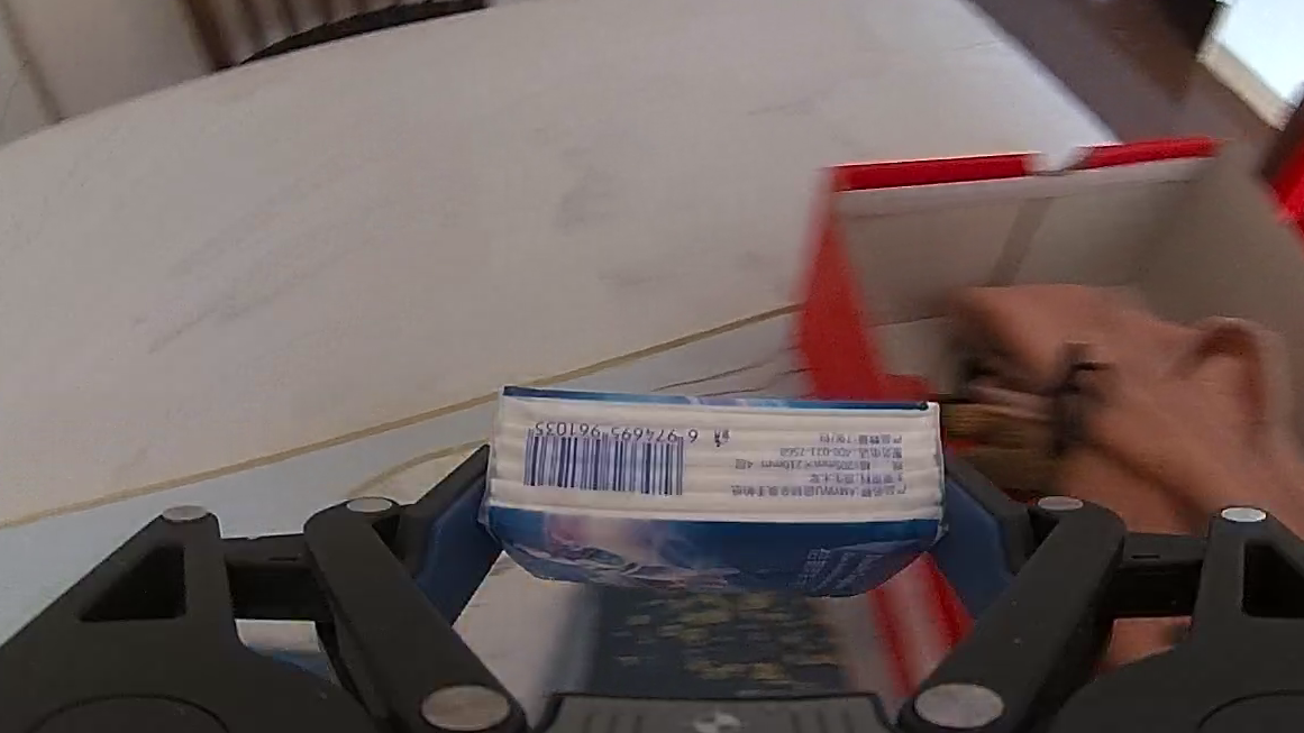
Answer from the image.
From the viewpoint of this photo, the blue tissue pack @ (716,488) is 5 in away.
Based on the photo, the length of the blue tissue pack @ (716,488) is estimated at 3 in.
